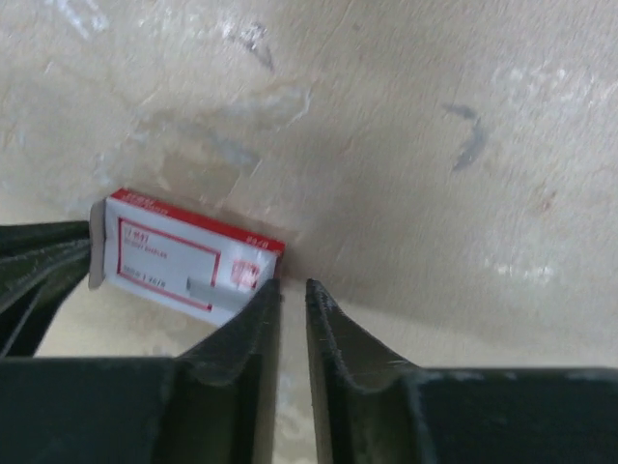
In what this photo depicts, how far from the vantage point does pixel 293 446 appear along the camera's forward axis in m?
0.194

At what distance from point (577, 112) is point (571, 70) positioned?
0.46 inches

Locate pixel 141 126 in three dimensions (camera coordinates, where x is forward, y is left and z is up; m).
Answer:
(0.150, 0.061, 0.038)

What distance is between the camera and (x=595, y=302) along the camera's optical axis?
13.7 centimetres

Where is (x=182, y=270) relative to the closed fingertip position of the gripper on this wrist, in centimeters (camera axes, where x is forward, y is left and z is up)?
(0.8, 4.1, 1.4)

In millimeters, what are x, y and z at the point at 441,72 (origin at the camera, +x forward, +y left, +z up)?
(122, -38, 46)

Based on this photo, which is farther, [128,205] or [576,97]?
[128,205]

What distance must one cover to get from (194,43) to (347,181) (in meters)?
0.067

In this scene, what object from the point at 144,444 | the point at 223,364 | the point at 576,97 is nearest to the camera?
the point at 144,444

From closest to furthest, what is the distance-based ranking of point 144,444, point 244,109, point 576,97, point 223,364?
1. point 144,444
2. point 223,364
3. point 576,97
4. point 244,109

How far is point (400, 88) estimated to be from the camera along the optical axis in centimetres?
12.6

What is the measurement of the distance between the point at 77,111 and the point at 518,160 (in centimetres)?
15.3

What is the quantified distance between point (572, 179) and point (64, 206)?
18.6 cm

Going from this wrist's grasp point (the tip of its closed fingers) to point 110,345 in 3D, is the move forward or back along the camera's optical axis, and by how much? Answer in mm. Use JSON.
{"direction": "forward", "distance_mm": 50}

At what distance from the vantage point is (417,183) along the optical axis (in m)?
0.135

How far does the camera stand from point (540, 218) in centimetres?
13.1

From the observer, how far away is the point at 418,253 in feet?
0.473

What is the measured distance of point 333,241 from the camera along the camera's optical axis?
0.150 metres

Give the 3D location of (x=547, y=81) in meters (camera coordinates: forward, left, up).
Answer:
(0.117, -0.065, 0.041)

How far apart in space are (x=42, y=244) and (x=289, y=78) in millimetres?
95

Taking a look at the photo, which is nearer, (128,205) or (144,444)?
(144,444)

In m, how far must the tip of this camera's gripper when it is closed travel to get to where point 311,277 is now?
0.017

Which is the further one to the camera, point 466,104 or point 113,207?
point 113,207

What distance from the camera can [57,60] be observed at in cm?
14.8

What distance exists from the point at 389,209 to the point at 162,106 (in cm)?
8.6

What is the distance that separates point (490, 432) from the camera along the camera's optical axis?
30 mm

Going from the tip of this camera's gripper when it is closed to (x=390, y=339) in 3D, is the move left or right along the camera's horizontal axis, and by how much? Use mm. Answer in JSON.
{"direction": "right", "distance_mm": 38}
